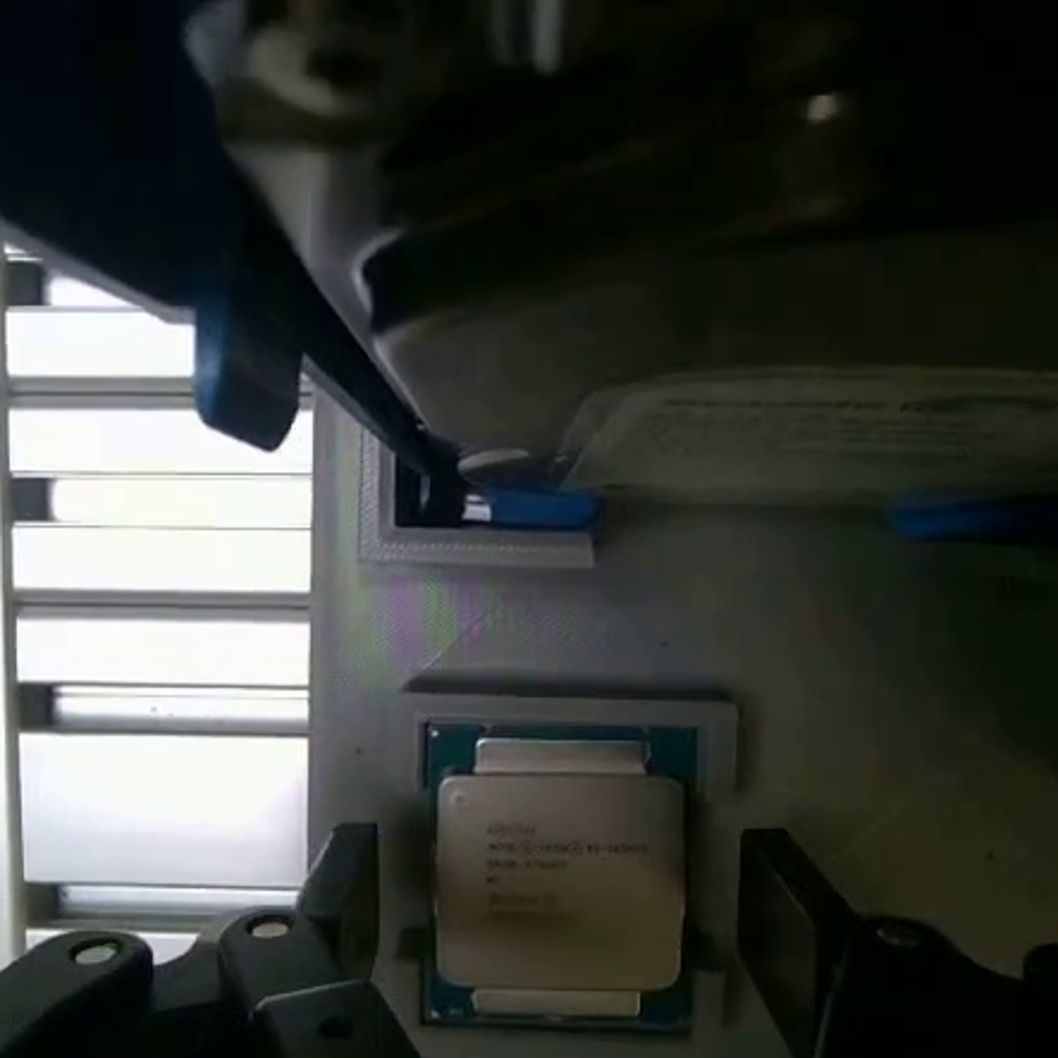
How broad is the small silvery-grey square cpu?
1.6 inches
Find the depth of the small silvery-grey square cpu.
6.2 inches
